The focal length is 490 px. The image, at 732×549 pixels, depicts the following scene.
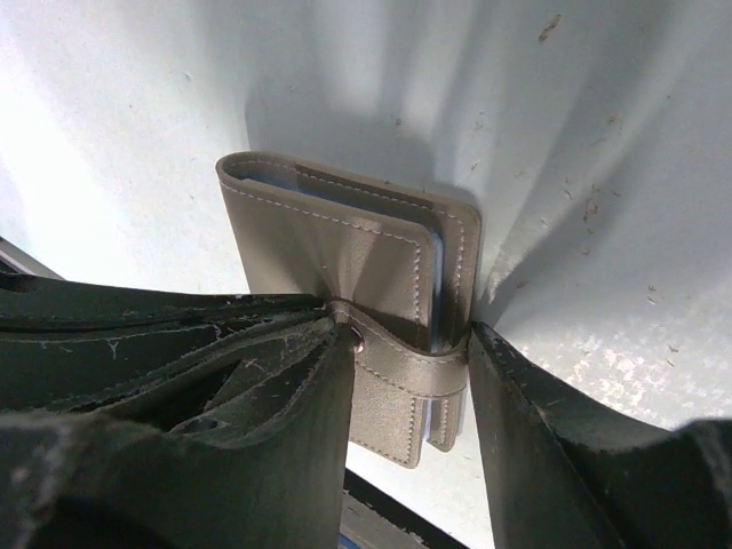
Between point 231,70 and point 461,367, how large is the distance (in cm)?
10.3

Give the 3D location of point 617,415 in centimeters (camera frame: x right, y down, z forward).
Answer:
(4.1, 2.3, 7.7)

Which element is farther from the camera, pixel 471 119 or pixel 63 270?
pixel 63 270

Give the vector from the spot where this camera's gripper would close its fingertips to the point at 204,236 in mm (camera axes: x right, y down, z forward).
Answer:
(-73, -32, 38)

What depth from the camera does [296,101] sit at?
0.416ft

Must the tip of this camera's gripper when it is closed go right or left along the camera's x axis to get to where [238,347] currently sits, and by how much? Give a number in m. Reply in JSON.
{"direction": "left", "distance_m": 0.045}

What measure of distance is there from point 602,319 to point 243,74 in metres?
0.111

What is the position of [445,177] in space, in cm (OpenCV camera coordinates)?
(1.9, -2.3, 11.6)

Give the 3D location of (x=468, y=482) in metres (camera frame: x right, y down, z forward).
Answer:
(0.041, 0.082, 0.190)

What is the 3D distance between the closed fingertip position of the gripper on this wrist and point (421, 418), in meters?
0.028

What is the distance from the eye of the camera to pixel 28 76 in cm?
18.7

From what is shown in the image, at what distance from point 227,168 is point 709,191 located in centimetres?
11.8

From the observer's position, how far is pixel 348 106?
0.392ft

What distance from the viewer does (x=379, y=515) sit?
0.252 m

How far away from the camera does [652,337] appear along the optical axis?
109 mm

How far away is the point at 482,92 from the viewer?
99mm

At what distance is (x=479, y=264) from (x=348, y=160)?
0.044 m

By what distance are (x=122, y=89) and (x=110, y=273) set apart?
0.381 feet

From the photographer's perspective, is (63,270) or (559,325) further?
(63,270)

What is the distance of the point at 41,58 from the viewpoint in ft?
0.579

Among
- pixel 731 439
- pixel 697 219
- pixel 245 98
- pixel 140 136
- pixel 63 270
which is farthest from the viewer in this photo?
pixel 63 270

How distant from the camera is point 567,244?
0.108m

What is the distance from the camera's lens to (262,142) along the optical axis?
14.2 cm

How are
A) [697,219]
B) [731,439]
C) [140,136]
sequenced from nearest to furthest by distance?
[731,439] < [697,219] < [140,136]

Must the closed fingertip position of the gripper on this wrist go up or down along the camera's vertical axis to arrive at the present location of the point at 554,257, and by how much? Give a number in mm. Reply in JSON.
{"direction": "up", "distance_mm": 22}

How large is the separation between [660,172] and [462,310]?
59 mm

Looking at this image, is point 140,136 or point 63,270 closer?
point 140,136
